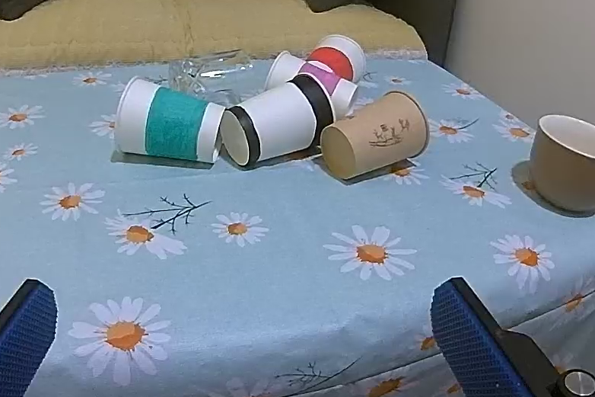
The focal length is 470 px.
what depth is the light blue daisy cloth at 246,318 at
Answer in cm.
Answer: 27.6 cm
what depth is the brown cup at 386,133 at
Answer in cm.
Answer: 40.4 cm
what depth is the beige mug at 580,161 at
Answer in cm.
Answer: 34.3 cm
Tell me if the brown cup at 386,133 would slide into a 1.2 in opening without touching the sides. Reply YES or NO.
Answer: NO
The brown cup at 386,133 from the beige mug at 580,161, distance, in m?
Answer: 0.186 m
